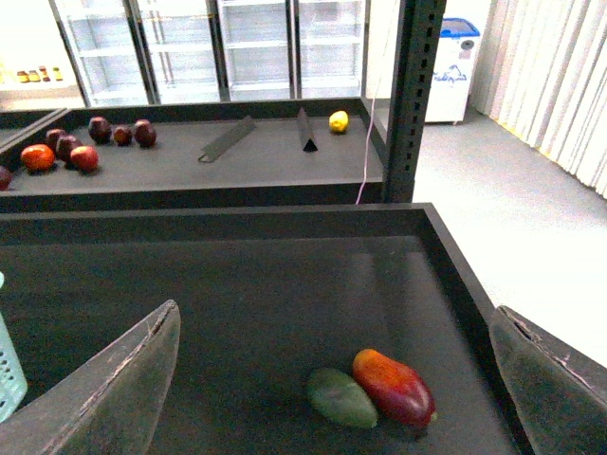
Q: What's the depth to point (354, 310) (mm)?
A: 658mm
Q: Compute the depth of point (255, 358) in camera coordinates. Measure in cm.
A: 56.8cm
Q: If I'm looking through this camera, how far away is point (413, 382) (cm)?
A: 46.9cm
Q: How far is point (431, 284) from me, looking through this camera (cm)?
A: 70.9cm
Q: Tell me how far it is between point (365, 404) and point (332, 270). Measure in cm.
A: 31.6cm
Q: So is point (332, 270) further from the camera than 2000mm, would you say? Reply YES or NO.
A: NO
